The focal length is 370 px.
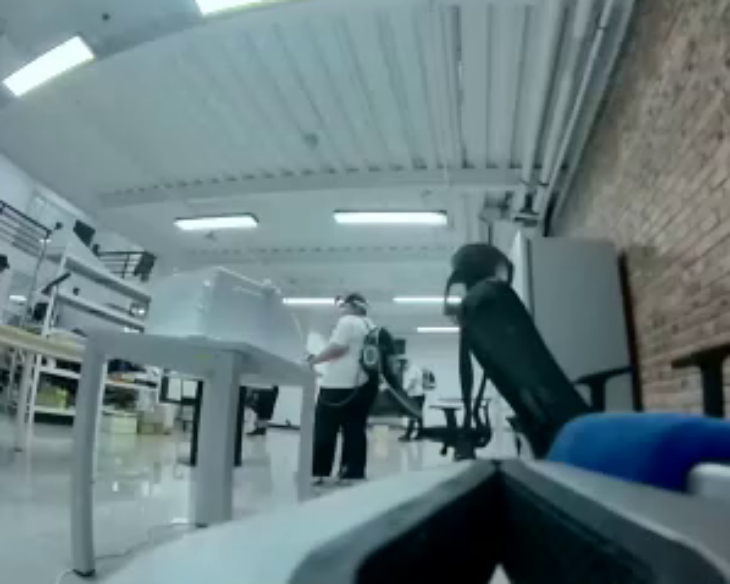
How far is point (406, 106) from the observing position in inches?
108.07

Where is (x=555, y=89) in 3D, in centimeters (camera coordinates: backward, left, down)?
(-191.7, -112.8, -130.9)

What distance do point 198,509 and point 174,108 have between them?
10.126ft

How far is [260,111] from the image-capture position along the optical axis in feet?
9.973

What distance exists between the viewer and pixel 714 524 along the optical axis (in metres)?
0.045

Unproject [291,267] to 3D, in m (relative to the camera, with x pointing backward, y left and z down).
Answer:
(-5.358, 1.035, -0.339)

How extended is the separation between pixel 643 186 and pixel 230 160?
3.721 meters

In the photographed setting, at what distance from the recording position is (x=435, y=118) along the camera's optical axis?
280.8 cm

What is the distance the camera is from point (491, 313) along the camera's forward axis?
751 millimetres

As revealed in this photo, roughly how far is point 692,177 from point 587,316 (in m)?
0.809

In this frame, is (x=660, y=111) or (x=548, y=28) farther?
(x=548, y=28)

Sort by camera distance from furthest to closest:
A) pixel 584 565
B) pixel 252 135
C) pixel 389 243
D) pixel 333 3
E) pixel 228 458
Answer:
pixel 389 243
pixel 252 135
pixel 333 3
pixel 228 458
pixel 584 565

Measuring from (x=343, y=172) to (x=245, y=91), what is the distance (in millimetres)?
1243

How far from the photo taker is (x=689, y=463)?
0.335 ft

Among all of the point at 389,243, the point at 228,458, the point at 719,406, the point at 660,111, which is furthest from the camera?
the point at 389,243

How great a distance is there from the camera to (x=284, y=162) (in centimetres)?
372.6

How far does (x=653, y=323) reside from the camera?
4.170 ft

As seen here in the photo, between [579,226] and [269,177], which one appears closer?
[579,226]

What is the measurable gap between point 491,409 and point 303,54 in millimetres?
3020

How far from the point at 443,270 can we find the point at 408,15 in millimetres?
3643

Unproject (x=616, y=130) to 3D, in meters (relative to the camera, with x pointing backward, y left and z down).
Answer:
(-1.613, -1.345, -0.926)

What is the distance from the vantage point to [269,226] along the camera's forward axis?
4.796 m

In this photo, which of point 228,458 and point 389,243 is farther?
point 389,243
